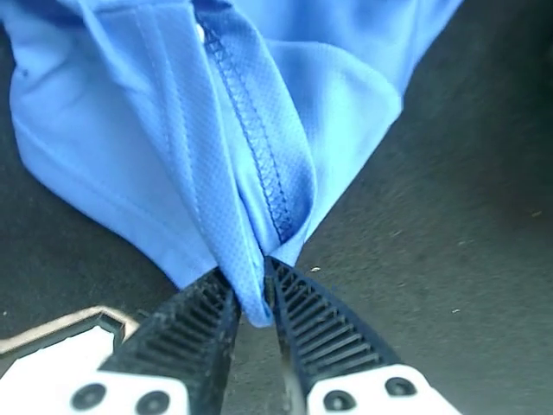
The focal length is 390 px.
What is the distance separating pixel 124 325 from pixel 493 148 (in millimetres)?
200

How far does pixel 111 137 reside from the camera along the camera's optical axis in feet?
0.516

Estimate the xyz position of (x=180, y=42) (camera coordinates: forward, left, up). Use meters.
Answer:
(0.129, 0.034, 0.054)

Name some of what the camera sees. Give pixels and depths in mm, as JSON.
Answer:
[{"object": "blue shirt", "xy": [216, 147], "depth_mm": 126}]

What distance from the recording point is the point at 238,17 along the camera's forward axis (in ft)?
0.454

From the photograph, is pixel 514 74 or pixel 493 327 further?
pixel 493 327

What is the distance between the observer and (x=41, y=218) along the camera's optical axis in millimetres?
179

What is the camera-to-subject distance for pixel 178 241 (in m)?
0.168

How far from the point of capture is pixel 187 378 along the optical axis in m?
0.082

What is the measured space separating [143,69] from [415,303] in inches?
6.63

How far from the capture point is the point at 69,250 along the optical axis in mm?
184

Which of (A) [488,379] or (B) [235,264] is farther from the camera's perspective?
(A) [488,379]

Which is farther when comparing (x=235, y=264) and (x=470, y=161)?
(x=470, y=161)

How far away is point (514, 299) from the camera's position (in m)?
0.209

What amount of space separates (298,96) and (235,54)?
0.091 ft

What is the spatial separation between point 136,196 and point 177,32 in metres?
0.069

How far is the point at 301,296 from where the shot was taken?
0.110 m

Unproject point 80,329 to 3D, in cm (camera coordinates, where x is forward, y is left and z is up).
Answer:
(19.7, 10.2, -6.1)
